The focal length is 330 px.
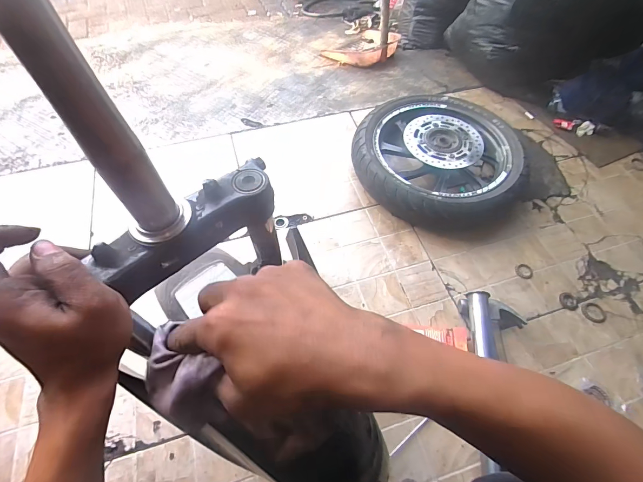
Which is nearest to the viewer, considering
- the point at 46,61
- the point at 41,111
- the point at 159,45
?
the point at 46,61

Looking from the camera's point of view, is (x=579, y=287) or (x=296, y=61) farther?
(x=296, y=61)

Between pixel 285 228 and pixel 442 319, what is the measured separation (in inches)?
17.29

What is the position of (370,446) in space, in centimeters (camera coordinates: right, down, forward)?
(6.9, 28.8, 46.3)

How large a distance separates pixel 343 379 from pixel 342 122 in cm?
105.1

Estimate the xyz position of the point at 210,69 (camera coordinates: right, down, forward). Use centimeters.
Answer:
(-46.3, -71.5, 138.0)

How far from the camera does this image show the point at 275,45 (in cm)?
153.8

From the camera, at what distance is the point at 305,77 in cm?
132.1

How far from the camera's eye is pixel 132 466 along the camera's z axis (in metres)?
0.595

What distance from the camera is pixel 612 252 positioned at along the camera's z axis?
0.854m

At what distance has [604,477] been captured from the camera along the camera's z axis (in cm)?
20.2

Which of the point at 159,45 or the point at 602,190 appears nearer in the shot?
the point at 602,190

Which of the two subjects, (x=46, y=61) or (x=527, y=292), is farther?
(x=527, y=292)

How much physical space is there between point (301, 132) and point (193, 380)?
993 mm

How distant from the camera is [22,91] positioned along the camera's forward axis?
1.330 metres

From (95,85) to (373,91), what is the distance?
46.68 inches

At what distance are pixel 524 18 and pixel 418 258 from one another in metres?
0.864

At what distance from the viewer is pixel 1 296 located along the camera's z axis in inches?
7.99

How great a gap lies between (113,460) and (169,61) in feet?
4.920

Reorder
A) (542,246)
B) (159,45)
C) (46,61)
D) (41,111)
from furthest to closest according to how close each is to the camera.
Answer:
(159,45) > (41,111) > (542,246) > (46,61)

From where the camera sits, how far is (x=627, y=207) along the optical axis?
3.072ft

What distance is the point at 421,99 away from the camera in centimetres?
106.1

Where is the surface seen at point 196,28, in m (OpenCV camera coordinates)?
(-0.672, -1.142, 1.779)
